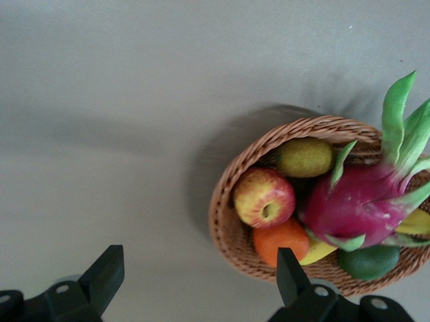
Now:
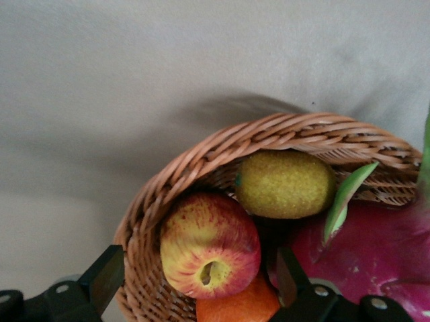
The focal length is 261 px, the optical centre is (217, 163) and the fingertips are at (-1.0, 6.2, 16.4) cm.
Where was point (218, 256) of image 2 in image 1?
[273, 199]
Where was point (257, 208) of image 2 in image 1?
[292, 171]
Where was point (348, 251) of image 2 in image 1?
[344, 190]
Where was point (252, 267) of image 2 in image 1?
[291, 205]
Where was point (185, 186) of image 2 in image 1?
[254, 161]
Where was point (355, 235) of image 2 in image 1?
[348, 181]
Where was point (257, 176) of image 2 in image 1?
[291, 153]
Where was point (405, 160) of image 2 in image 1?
[374, 138]
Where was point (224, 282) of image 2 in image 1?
[276, 216]
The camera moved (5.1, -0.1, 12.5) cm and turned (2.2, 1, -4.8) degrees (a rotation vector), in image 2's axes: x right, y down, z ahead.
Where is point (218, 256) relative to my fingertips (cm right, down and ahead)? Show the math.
Match in image 1: (273, 199)
Lens distortion: small
With the camera's turn undone = (273, 199) rotated by (-2.2, -1, 4.8) degrees = (265, 214)
Shift in x = 265 - 218 = 47 px
Pixels from centre = 265 - 217 = 48 px
Depth = (focal length × move right - pixels from centre × move ahead) / shift = (261 × 5.1 - 48 × 12.5) / 47 = (1331.1 - 600) / 47 = 731.1 / 47 = 15.6 cm
Right of the camera = (x - centre x) × depth / focal length = (218 - 217) × 15.6 / 261 = 0.1 cm
Down from the camera = (y - centre y) × depth / focal length = (256 - 163) × 15.6 / 261 = 5.6 cm
Offset = (right, down, depth) - fingertips = (0.1, 5.6, 15.6) - (-1.0, 6.2, 16.4) = (1.1, -0.6, -0.8) cm
If I closed now, would that point be between the fingertips? yes
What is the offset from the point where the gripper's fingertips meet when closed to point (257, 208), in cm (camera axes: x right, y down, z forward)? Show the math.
Match in image 1: (292, 171)
Lens distortion: small
With the camera's turn undone = (292, 171) rotated by (-2.2, -1, 4.8) degrees = (286, 187)
Shift in x = 286 - 257 = 29 px
Pixels from centre = 286 - 217 = 69 px
Depth = (focal length × move right - pixels from centre × move ahead) / shift = (261 × 5.1 - 69 × 12.5) / 29 = (1331.1 - 862.5) / 29 = 468.6 / 29 = 16.2 cm
Right of the camera = (x - centre x) × depth / focal length = (257 - 217) × 16.2 / 261 = 2.5 cm
Down from the camera = (y - centre y) × depth / focal length = (208 - 163) × 16.2 / 261 = 2.8 cm
Offset = (right, down, depth) - fingertips = (2.5, 2.8, 16.2) - (-1.0, 6.2, 16.4) = (3.5, -3.4, -0.2) cm
If I closed now, would that point be between the fingertips? no
